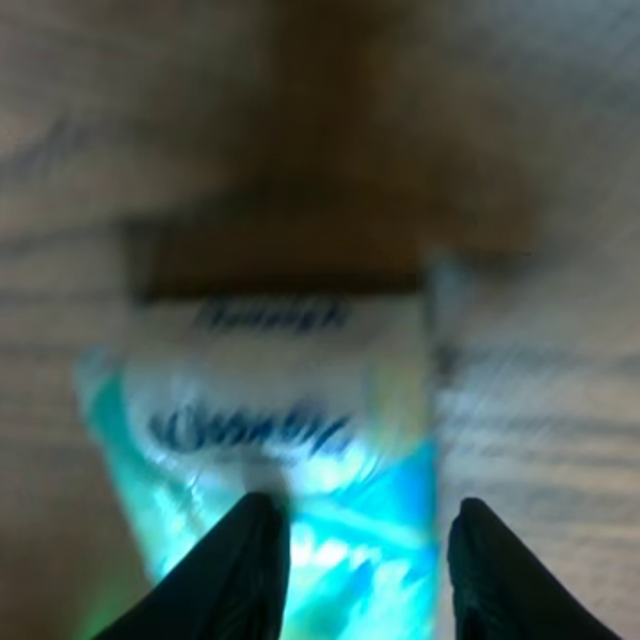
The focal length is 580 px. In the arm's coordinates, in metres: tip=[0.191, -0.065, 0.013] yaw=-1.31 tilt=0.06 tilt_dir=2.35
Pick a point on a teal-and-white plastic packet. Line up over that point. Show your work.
Teal-and-white plastic packet: at (256, 393)
Where the gripper would land: (356, 525)
Error right in the image ~ -0.015 m
Error up in the image ~ 0.024 m
Image right, in the arm's axes = (cos(yaw), sin(yaw)) = (cos(-1.31), sin(-1.31)) = (0.258, -0.966)
Image up, in the arm's axes = (-sin(yaw), cos(yaw)) = (0.966, 0.258)
Move = error right * image right + error up * image up = -0.015 * (0.258, -0.966) + 0.024 * (0.966, 0.258) = (0.019, 0.021) m
Goal = tip + move = (0.191, -0.065) + (0.019, 0.021) = (0.210, -0.044) m
Length of the move = sqrt(0.019**2 + 0.021**2) = 0.028 m
Already lined up (within 0.02 m)? 0.028 >= 0.02, so no
